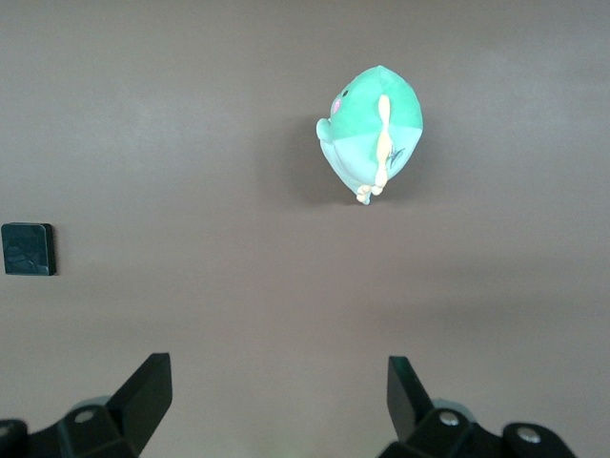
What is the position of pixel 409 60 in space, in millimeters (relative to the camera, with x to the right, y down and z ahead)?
(151, -252, 544)

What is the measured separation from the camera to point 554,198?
568 mm

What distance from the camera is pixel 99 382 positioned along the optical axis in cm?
63.2

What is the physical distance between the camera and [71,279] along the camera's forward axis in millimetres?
606

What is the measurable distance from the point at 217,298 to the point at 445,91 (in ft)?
1.575

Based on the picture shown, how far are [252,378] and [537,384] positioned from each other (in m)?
0.480

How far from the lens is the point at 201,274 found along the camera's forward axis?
23.60 inches

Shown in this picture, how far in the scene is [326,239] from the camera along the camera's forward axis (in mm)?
586

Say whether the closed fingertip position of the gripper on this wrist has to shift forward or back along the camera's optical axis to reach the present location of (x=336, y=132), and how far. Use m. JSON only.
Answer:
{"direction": "forward", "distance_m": 0.251}

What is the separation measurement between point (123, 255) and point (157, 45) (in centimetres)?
33.0

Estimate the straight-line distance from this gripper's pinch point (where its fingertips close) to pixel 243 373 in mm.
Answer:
504

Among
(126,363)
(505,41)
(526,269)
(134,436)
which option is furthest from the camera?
(126,363)

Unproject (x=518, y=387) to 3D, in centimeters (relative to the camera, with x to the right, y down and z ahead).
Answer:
(35.6, 26.5, 61.5)

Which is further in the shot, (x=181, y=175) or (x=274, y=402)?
(x=274, y=402)

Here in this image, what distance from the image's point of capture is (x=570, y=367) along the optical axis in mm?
608

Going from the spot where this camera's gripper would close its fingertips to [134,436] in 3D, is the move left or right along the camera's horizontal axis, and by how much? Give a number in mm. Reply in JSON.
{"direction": "left", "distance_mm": 46}

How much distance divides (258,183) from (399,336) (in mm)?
338

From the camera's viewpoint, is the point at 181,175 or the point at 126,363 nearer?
the point at 181,175

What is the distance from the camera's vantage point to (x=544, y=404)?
0.618 metres

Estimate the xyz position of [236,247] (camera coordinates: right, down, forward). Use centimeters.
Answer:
(-11.3, 2.7, 59.1)

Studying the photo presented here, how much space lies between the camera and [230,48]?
0.547m

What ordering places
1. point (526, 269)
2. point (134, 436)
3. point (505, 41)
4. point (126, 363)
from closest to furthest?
point (134, 436)
point (505, 41)
point (526, 269)
point (126, 363)

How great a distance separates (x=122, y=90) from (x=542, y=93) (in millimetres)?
635

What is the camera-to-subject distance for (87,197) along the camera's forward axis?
58.5 centimetres

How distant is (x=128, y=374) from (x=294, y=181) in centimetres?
43.6

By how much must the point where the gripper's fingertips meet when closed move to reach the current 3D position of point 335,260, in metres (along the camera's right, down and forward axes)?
(0.056, -0.011, 0.427)
